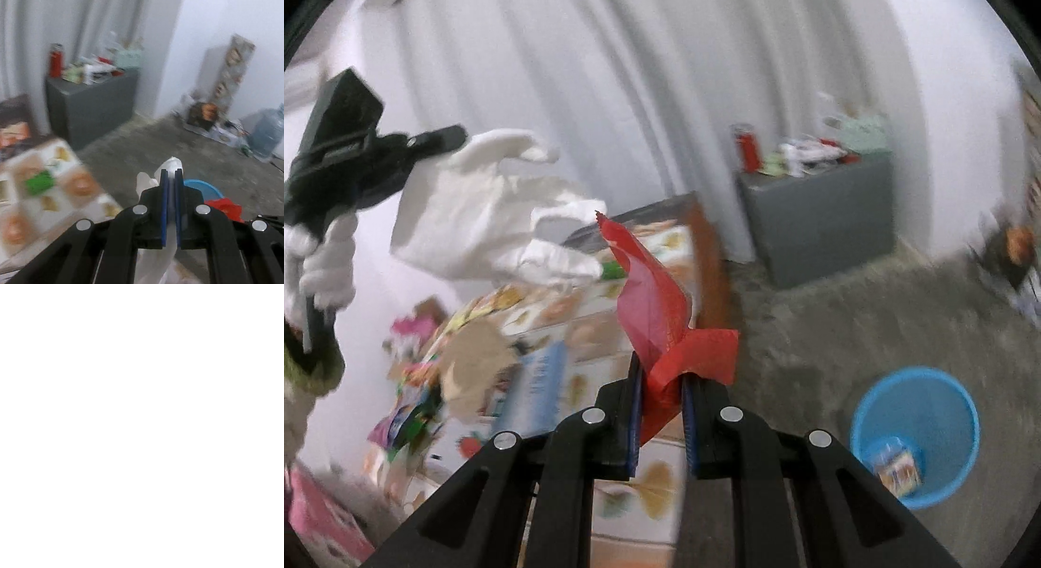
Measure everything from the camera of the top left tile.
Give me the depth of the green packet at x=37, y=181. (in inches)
13.9 inches

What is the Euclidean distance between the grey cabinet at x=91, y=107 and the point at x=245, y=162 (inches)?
44.5 inches

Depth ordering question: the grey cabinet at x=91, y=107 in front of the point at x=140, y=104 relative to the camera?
yes

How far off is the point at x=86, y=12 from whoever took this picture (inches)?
34.8 inches

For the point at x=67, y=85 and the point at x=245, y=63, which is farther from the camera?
the point at x=245, y=63

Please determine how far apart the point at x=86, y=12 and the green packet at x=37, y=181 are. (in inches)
41.0 inches

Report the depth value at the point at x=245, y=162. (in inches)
47.0 inches

